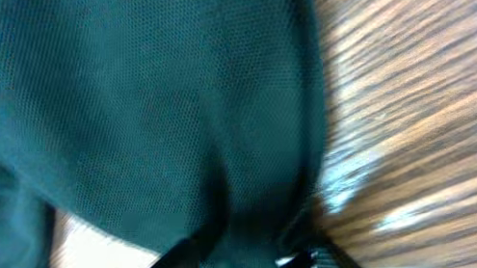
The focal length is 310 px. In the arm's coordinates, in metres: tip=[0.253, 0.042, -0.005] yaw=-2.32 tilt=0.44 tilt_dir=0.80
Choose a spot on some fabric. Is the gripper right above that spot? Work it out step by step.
Fabric: at (138, 81)
Where the gripper would land: (262, 246)
Offset right in the picture ≈ -0.039 m
Offset up in the picture ≈ 0.049 m
Picture right, in the arm's axes = (cos(yaw), sin(yaw)) = (cos(-2.32), sin(-2.32)) = (-0.681, -0.732)
Picture up, in the arm's axes = (-sin(yaw), cos(yaw)) = (0.732, -0.681)
Move = offset right × picture right + offset up × picture up = -0.039 × (-0.681, -0.732) + 0.049 × (0.732, -0.681) = (0.062, -0.005) m
New position = tip + move = (0.253, 0.042) + (0.062, -0.005) = (0.315, 0.037) m
Length of the move = √(0.062² + (-0.005)²) = 0.062 m
Lined up (within 0.02 m)? 0.062 ≥ 0.02, so no
